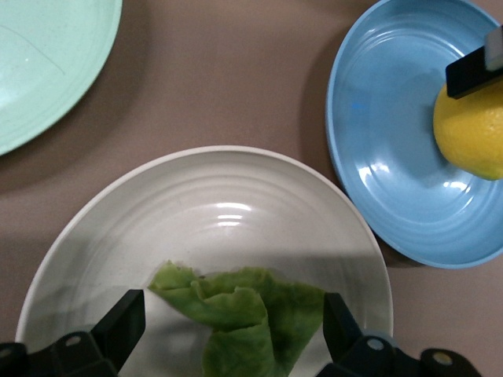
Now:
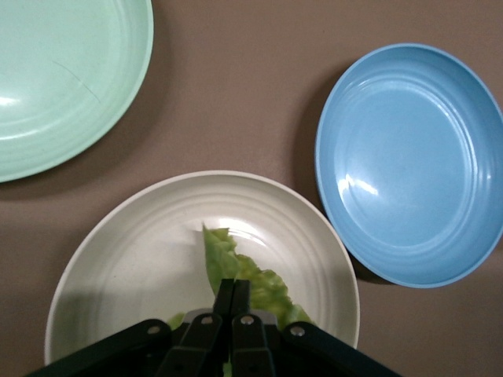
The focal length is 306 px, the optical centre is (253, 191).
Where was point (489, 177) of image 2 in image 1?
out of view
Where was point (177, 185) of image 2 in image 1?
[166, 168]
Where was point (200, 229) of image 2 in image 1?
[198, 220]
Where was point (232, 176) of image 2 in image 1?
[232, 152]
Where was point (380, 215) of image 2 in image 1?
[401, 190]
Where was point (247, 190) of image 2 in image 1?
[251, 169]
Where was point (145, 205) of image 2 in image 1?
[130, 194]
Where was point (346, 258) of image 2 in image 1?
[372, 241]
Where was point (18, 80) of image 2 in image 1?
out of view
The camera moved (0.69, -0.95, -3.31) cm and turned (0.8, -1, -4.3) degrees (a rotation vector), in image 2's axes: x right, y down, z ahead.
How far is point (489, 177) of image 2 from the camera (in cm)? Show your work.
In image 1: out of view, so can't triangulate
Estimated depth ~ 28.1 cm
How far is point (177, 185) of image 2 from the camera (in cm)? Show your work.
In image 1: (166, 168)
Lens distortion: small
With the camera's turn undone = (166, 168) rotated by (-0.8, 1, 4.3) degrees = (174, 166)
Parallax in y = 166 - 185 = -19 px
Pixels from centre = 166 - 191 = -25 px
Depth = (focal length * move down - pixels from centre * move ahead) / parallax = (306 * (-0.95) - (-25) * (-3.31)) / (-19) = (-290.7 - 82.75) / (-19) = -373.45 / (-19) = 19.7 cm
